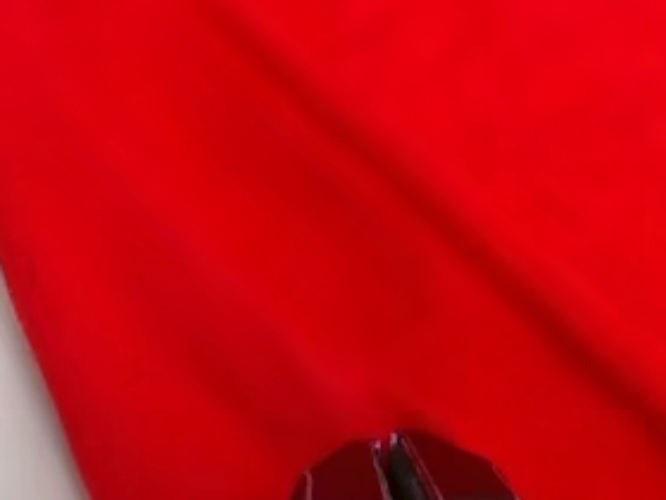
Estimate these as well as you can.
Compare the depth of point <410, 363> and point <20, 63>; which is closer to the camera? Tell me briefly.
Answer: point <410, 363>
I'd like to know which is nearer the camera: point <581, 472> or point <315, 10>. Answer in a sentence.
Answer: Point <581, 472> is nearer.
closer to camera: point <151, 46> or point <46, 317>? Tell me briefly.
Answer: point <46, 317>
